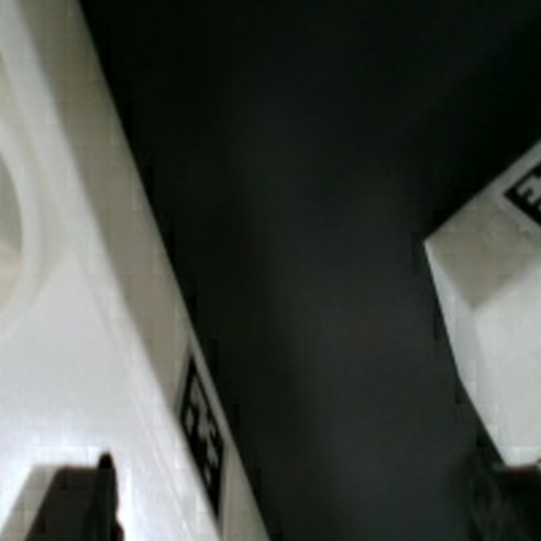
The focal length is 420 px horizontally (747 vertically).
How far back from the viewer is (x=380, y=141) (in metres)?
0.119

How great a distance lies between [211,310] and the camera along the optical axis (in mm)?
126

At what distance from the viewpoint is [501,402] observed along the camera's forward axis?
10.6 centimetres

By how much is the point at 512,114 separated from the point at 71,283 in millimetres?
127

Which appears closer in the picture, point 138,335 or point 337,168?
point 138,335

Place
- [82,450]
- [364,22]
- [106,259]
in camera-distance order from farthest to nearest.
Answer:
[82,450]
[364,22]
[106,259]

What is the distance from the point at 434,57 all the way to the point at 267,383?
0.232ft

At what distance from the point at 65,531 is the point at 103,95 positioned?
64mm

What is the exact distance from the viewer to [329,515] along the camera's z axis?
14.3 cm

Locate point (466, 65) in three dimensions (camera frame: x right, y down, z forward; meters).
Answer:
(0.053, -0.031, 0.116)

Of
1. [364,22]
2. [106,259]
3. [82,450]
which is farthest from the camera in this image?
[82,450]

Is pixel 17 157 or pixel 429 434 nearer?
pixel 17 157

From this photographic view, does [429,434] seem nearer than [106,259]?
No

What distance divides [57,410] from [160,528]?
39mm

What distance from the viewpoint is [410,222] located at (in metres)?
0.124

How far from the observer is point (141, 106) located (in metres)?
0.114

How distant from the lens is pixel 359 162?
120mm

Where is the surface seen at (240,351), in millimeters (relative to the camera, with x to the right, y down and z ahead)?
(-9, 14, 130)

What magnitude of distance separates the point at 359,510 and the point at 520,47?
0.092 meters

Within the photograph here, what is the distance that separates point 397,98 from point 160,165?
0.066 meters

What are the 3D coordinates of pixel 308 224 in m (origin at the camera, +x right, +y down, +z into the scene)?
(0.011, -0.007, 0.123)

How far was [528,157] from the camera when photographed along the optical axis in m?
0.119

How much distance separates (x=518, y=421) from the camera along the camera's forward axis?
107mm
